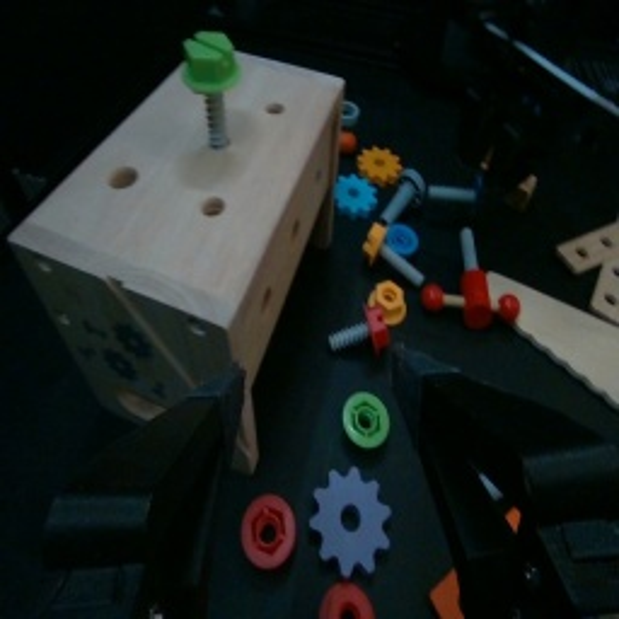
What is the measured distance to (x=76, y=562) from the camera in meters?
0.068

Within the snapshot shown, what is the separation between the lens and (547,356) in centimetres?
32.0

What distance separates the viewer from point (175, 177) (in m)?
0.217

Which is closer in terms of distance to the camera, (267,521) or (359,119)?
(267,521)

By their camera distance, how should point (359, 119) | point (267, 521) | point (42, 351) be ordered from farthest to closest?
point (359, 119) > point (42, 351) > point (267, 521)

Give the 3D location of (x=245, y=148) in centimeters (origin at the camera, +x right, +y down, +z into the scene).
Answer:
(-4.0, -7.6, 23.4)

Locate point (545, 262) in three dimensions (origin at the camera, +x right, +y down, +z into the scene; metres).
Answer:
(0.234, -0.037, 0.375)

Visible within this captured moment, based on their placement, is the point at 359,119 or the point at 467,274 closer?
the point at 467,274

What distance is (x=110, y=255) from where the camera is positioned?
0.185 metres

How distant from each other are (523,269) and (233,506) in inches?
12.32

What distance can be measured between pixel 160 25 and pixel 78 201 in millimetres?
406

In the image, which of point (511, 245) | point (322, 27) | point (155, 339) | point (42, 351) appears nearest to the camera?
point (155, 339)

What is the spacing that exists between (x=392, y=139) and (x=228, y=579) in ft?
1.322

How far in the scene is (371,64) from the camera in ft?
1.861

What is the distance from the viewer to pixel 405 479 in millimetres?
264

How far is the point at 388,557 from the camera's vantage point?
24.0 centimetres

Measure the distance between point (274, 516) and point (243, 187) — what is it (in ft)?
0.503

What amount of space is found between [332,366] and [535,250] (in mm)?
239

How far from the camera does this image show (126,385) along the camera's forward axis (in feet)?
0.789

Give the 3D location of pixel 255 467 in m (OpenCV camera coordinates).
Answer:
(-0.039, 0.082, 0.264)

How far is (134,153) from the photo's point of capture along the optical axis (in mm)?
226

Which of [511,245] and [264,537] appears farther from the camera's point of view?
[511,245]

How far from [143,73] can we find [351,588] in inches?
20.27
